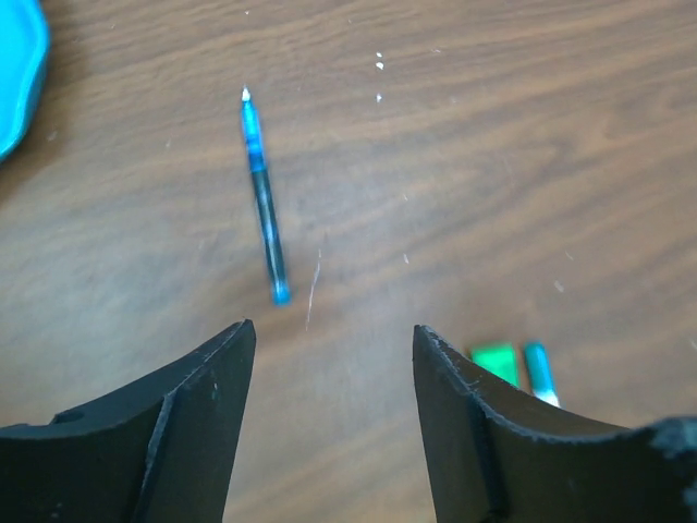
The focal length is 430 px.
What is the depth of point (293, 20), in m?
0.245
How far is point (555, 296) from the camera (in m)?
0.276
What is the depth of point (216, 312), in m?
0.238
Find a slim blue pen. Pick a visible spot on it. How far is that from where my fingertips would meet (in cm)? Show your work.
Where the fingertips would meet: pixel (331, 335), depth ≈ 14.8 cm
Slim blue pen: pixel (261, 196), depth ≈ 23.6 cm
Forward = object depth − fingertip depth = 23.6 − 14.8 = 8.8 cm
Right of the fingertips ≈ -4.4 cm
Down from the fingertips ≈ -6.2 cm
Distance = √(forward² + right² + down²) = √(8.8² + (-4.4)² + (-6.2)²) = 11.6 cm
